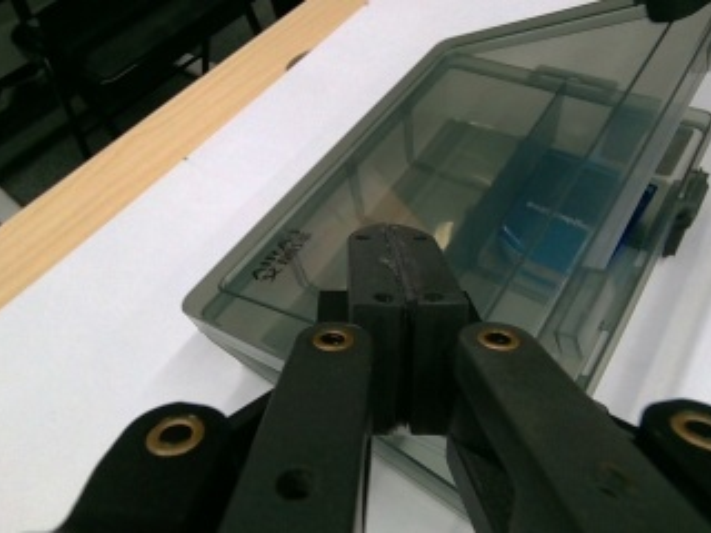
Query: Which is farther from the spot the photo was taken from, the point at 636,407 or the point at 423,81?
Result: The point at 423,81.
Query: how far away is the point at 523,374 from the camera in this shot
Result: 6.7 cm.
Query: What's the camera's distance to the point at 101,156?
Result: 36.8 cm.
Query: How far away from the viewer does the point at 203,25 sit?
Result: 98.4 cm.
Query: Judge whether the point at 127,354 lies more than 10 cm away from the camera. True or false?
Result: True.
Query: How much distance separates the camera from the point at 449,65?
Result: 26.1 cm.
